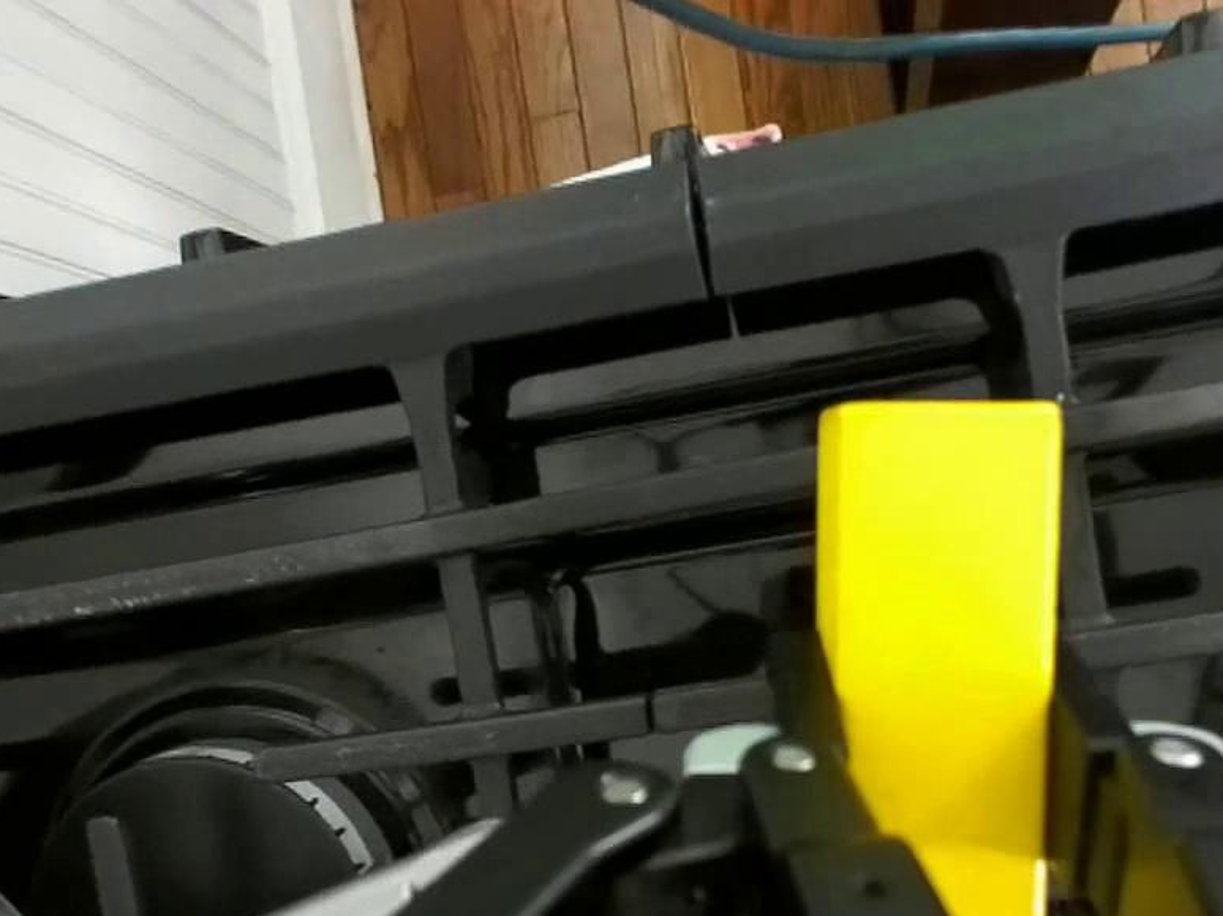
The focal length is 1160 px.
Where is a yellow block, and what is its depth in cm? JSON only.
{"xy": [936, 531], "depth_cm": 15.4}
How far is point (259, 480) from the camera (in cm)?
33.1
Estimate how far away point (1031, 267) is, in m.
0.265
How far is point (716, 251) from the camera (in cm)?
27.1
